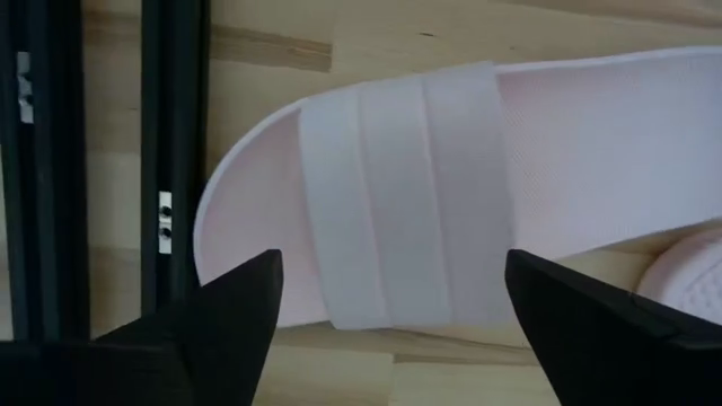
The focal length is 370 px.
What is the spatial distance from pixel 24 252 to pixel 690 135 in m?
0.334

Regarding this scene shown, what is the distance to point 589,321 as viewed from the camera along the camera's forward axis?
0.238ft

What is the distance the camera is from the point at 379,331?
199mm

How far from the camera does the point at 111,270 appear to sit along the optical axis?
183 millimetres

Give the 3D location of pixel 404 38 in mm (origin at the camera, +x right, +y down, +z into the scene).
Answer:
(20, -80, 173)

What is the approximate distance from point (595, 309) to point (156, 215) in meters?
0.172

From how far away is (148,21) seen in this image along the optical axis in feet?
0.512

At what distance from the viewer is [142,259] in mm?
172

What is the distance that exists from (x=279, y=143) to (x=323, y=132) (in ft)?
0.139

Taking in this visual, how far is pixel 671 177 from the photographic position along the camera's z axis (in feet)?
0.619

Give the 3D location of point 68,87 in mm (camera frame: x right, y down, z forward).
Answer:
(-133, -54, 162)

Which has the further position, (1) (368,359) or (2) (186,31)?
(1) (368,359)

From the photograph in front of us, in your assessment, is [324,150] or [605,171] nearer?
[324,150]

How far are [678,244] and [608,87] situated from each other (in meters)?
0.091

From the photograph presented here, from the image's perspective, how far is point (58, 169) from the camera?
16.6cm

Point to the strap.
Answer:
[389, 298]

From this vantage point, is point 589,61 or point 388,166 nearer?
point 388,166

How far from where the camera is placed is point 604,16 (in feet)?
0.570
